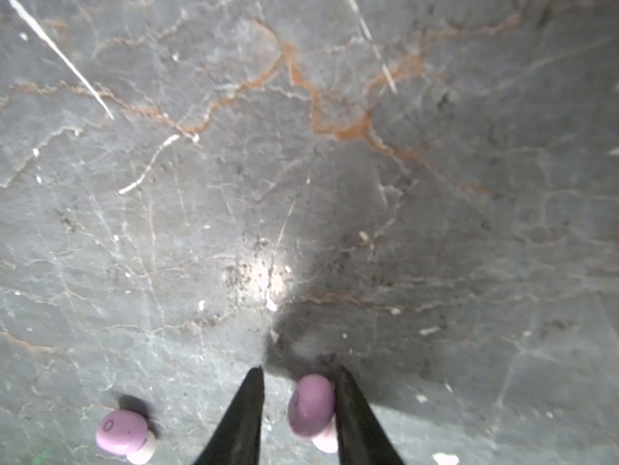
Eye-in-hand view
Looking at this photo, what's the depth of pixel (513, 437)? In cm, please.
Approx. 9.0 cm
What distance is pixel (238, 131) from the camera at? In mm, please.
Approx. 78 mm
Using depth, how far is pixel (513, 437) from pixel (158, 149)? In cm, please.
Approx. 14.9 cm
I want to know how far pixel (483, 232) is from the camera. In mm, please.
Approx. 73 mm
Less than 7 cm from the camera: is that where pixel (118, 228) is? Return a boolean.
False
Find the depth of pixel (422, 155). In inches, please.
Approx. 2.8 in
